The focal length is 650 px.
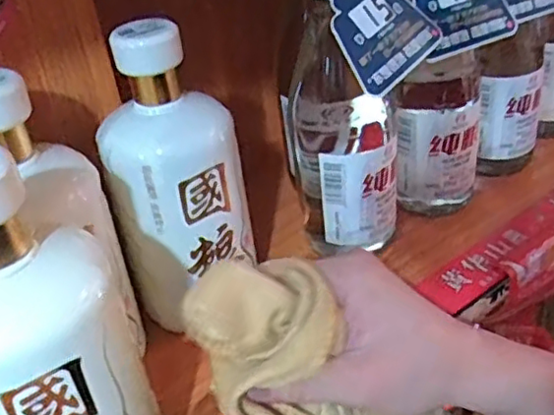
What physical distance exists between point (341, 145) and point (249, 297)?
0.20 meters

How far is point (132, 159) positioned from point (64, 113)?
0.198ft

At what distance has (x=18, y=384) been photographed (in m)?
0.26

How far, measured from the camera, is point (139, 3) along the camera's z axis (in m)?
0.58

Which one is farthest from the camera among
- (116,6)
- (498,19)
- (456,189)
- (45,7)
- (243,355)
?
(116,6)

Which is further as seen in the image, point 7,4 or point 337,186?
point 337,186

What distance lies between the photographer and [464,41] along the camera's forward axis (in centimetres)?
41.6

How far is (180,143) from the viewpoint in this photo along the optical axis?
378mm

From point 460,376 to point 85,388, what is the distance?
0.18 metres

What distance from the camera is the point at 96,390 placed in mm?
284

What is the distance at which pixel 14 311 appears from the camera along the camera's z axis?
265 millimetres

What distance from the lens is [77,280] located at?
0.943 ft

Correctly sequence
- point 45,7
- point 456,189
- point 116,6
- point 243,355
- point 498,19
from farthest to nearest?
point 116,6
point 456,189
point 498,19
point 45,7
point 243,355

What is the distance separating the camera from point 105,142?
379 mm

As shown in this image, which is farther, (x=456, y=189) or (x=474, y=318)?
(x=456, y=189)

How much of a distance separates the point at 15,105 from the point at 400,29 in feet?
0.74

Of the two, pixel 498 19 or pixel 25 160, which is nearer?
pixel 25 160

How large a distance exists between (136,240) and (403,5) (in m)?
0.22

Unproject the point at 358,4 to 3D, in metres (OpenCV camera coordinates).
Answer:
(0.050, -0.123, 0.381)

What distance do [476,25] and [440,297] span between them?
0.19m

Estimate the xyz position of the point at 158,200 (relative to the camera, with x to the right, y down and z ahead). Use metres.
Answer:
(-0.067, -0.005, 0.375)

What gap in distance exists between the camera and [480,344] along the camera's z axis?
1.185ft

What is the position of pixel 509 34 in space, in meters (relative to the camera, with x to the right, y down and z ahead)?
(0.161, -0.119, 0.429)
